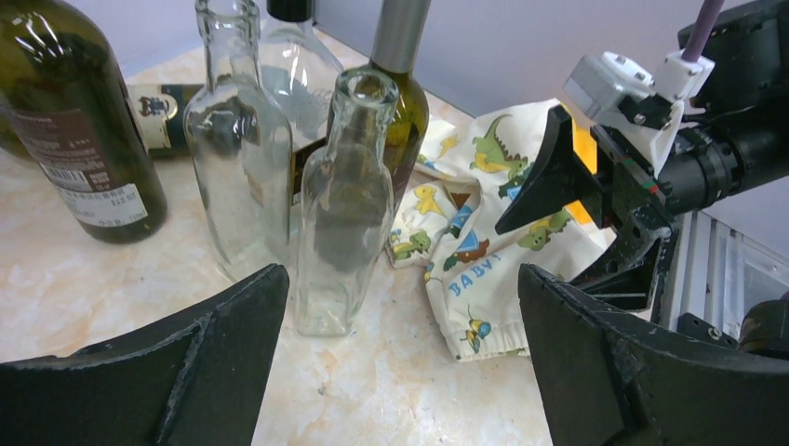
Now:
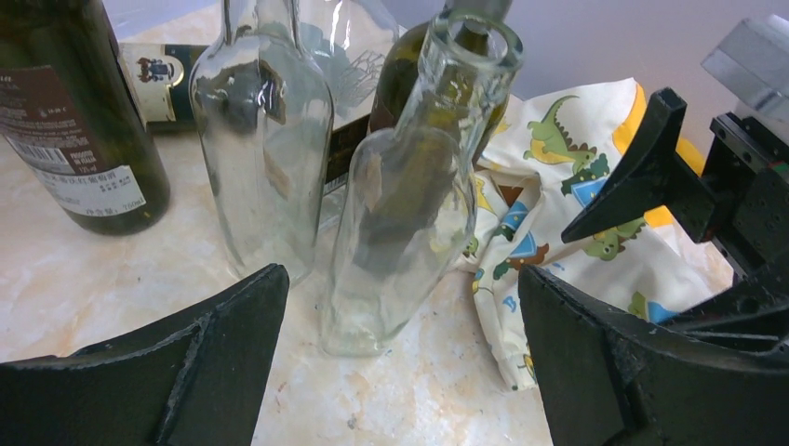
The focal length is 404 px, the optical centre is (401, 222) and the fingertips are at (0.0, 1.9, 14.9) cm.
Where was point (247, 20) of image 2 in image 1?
[224, 70]
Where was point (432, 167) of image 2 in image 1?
[361, 176]
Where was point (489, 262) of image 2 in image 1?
[439, 256]
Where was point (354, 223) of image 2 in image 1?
[308, 224]
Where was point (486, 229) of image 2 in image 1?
[437, 229]
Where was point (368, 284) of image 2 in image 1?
[333, 277]
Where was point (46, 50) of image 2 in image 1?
[76, 98]
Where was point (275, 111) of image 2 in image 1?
[252, 136]
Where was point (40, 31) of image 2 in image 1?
[72, 84]
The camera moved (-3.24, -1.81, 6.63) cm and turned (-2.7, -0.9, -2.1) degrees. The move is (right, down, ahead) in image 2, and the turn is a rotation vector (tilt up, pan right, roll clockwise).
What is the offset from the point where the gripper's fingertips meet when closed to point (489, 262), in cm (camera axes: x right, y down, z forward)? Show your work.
Same point in image 1: (439, 256)
Lens distortion: small
With the camera's turn undone = (439, 256) rotated by (2.7, 0.9, 2.1) degrees = (444, 238)
Parallax in x = 444 - 489 = -45 px
Pixels from centre = 444 - 401 = 43 px
Depth = (focal length * move right - pixels from centre * move ahead) / parallax = (404 * (-3.24) - 43 * 6.63) / (-45) = (-1308.96 - 285.09) / (-45) = -1594.05 / (-45) = 35.4 cm
Right of the camera = (x - centre x) * depth / focal length = (489 - 401) * 35.4 / 404 = 7.7 cm
Down from the camera = (y - centre y) * depth / focal length = (262 - 222) * 35.4 / 404 = 3.5 cm
Offset = (right, down, depth) - fingertips = (7.7, 3.5, 35.4) - (0.0, 1.9, 14.9) = (7.7, 1.6, 20.5) cm
Between the fingers? no
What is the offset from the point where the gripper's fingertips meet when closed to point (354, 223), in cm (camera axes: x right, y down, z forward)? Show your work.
Same point in image 1: (308, 224)
Lens distortion: small
With the camera's turn undone = (308, 224) rotated by (2.7, 0.9, 2.1) degrees = (315, 202)
Parallax in x = 315 - 354 = -39 px
Pixels from centre = 315 - 401 = -86 px
Depth = (focal length * move right - pixels from centre * move ahead) / parallax = (404 * (-3.24) - (-86) * 6.63) / (-39) = (-1308.96 - (-570.18)) / (-39) = -738.78 / (-39) = 18.9 cm
Right of the camera = (x - centre x) * depth / focal length = (354 - 401) * 18.9 / 404 = -2.2 cm
Down from the camera = (y - centre y) * depth / focal length = (223 - 222) * 18.9 / 404 = 0.0 cm
Offset = (right, down, depth) - fingertips = (-2.2, 0.0, 18.9) - (0.0, 1.9, 14.9) = (-2.2, -1.9, 4.0) cm
Between the fingers? no
